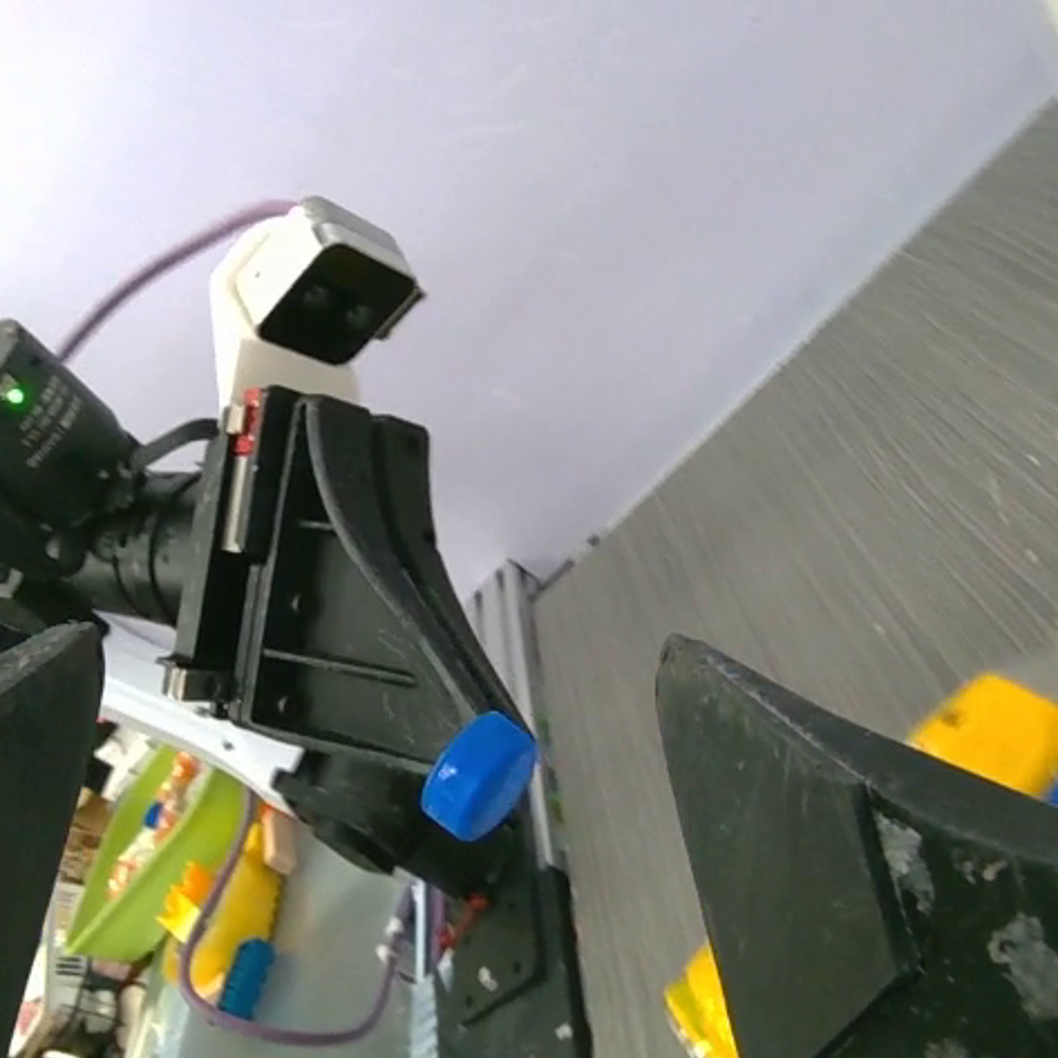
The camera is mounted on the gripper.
the blue cap seen at 475,781 real width: 3 cm
the yellow bottle distance from lens: 33 cm
the blue cap seen at 475,781 camera range: 22 cm
